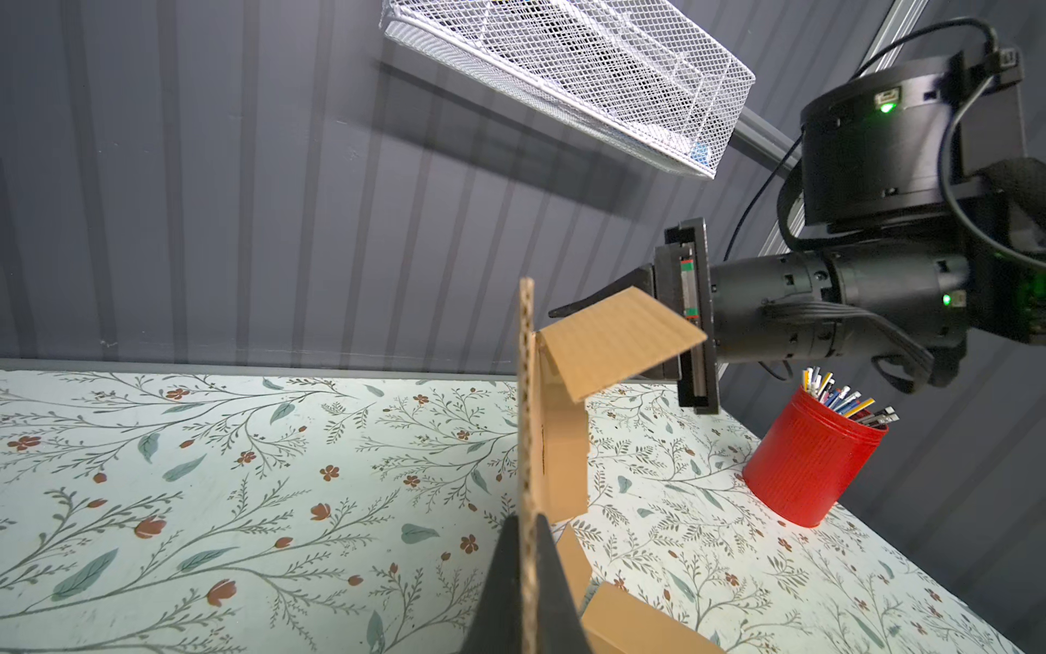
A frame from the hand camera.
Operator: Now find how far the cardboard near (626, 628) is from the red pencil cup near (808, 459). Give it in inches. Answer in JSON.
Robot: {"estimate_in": 14.2}
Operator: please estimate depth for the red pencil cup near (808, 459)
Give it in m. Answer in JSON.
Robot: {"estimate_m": 0.474}
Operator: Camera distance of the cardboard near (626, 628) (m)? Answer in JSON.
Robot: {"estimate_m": 0.266}
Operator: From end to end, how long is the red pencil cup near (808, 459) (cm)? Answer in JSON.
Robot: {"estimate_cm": 15.1}
